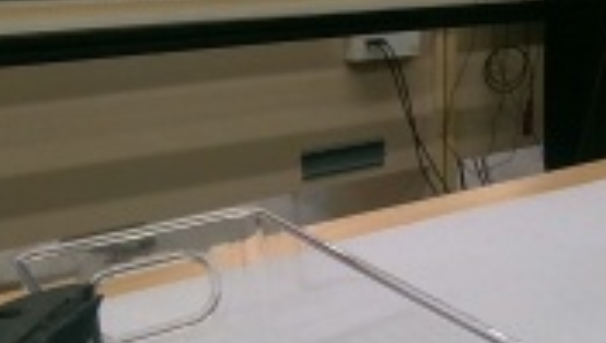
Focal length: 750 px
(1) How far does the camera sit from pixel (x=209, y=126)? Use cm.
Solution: about 155.2 centimeters
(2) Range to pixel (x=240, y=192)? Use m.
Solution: about 1.625 meters
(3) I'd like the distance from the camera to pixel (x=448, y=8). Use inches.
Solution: about 53.6 inches
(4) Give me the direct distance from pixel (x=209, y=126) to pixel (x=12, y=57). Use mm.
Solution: about 529 millimeters
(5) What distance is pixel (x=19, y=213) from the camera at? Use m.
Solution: about 1.429 meters
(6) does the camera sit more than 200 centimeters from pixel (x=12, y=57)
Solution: nope
